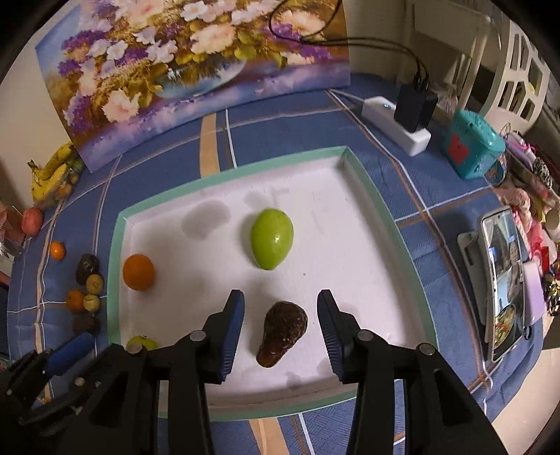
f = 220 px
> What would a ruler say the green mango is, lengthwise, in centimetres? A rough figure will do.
About 5 centimeters, I think.
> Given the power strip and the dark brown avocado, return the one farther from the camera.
My answer is the power strip.
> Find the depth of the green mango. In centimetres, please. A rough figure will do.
Estimated at 17 centimeters.
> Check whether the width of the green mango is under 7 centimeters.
Yes
